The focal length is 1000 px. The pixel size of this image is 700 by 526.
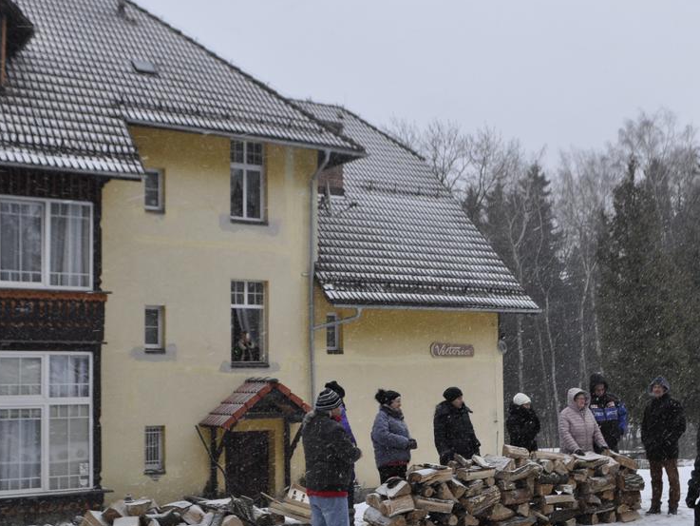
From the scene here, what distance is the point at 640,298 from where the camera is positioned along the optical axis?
31.6 meters

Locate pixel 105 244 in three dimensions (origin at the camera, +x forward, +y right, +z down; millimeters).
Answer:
(18973, -4576, -332)

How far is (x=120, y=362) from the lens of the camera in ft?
61.9

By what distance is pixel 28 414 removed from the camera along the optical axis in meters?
16.9

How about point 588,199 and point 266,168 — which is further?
point 588,199

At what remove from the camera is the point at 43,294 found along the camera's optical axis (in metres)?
17.0

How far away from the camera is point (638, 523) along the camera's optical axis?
43.7 ft

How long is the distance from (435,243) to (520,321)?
19.6 metres

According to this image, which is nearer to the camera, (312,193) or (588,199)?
(312,193)

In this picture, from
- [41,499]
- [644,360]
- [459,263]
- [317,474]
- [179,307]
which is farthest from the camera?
[644,360]

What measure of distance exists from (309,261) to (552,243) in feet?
97.8

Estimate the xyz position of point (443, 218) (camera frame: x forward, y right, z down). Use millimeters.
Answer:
(25488, 2372, -1132)

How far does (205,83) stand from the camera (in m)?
21.1

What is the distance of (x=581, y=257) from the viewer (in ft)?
150

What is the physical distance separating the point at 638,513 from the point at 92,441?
924 cm

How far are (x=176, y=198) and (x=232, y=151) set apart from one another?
167 centimetres

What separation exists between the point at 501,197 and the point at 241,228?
27594 millimetres

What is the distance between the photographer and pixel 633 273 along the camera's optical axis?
3215 cm

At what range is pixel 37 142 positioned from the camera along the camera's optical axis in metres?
17.2

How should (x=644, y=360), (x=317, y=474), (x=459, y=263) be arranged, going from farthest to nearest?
(x=644, y=360) → (x=459, y=263) → (x=317, y=474)

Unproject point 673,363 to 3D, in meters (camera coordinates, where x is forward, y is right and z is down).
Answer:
(30.85, 10.11, 3.14)

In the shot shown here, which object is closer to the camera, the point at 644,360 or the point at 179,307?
the point at 179,307

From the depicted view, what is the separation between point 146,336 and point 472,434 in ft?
26.9
